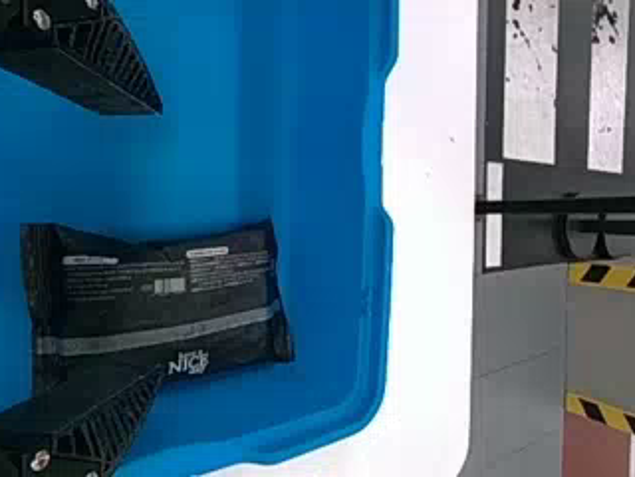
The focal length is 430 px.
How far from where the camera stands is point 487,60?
162.6 cm

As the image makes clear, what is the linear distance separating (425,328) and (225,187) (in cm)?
21.5

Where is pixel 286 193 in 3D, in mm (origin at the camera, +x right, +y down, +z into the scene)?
(-20, -29, 277)

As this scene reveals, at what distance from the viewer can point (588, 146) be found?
209.8 cm

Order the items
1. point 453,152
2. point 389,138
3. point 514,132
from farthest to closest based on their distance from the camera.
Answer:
point 514,132
point 453,152
point 389,138

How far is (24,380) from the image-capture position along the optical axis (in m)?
0.201

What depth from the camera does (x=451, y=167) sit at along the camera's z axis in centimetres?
38.1

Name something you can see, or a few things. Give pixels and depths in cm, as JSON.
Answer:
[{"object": "black packet", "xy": [161, 299], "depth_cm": 21.0}]

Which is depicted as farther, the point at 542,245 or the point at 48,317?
the point at 542,245

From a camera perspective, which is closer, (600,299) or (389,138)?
(389,138)

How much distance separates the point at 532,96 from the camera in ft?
5.923

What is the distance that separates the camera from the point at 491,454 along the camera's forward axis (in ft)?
5.694

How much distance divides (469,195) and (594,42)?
2285 mm

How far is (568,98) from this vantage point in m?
1.974

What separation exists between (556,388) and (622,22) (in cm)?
192.9

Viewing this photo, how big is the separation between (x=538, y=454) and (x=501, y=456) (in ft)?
1.018

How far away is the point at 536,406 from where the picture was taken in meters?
1.919

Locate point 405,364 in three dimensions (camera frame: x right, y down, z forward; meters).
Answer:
(0.073, 0.104, 0.357)
